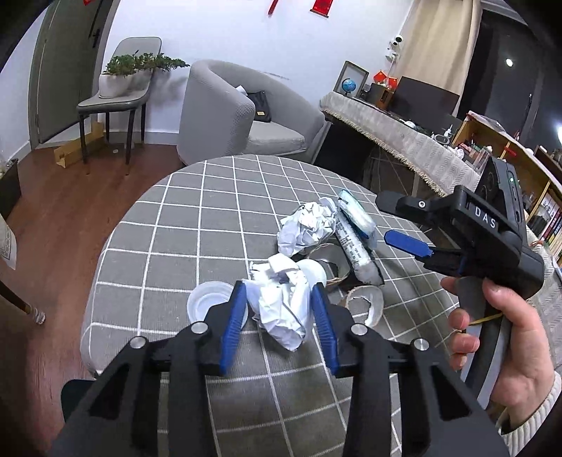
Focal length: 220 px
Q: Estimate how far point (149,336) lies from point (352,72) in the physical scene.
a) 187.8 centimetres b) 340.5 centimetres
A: a) 187.8 centimetres
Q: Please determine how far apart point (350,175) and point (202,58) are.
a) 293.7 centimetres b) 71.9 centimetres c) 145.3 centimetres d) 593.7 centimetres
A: c) 145.3 centimetres
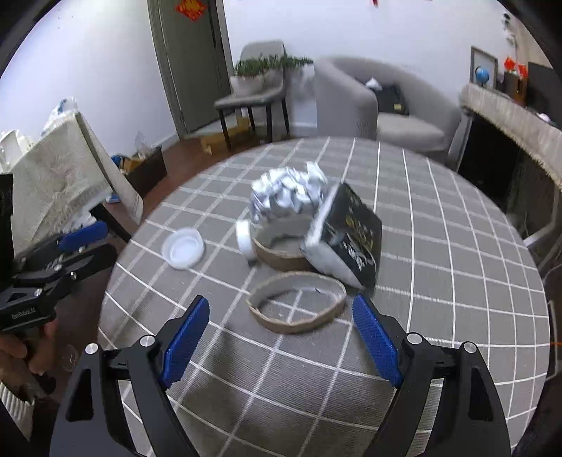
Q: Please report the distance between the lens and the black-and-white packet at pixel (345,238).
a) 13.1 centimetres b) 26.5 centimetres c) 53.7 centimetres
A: a) 13.1 centimetres
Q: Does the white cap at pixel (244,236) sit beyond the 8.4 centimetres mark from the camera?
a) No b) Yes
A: b) Yes
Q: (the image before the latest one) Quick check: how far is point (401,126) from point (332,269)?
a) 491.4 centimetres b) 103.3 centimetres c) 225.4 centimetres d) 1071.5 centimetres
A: b) 103.3 centimetres
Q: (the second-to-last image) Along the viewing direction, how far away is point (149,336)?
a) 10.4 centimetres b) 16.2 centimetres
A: a) 10.4 centimetres
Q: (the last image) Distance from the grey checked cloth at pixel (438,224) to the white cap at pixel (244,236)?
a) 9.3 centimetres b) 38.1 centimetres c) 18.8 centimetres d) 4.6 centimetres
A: c) 18.8 centimetres
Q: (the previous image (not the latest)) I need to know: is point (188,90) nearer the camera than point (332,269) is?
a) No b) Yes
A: a) No
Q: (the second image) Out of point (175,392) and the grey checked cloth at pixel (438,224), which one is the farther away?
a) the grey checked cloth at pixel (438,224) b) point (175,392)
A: a) the grey checked cloth at pixel (438,224)
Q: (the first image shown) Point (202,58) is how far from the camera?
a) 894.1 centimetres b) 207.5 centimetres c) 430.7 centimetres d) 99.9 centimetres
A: d) 99.9 centimetres
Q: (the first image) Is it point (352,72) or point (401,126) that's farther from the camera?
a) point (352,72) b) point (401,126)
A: a) point (352,72)
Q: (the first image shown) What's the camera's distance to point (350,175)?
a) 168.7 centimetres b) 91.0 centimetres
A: a) 168.7 centimetres
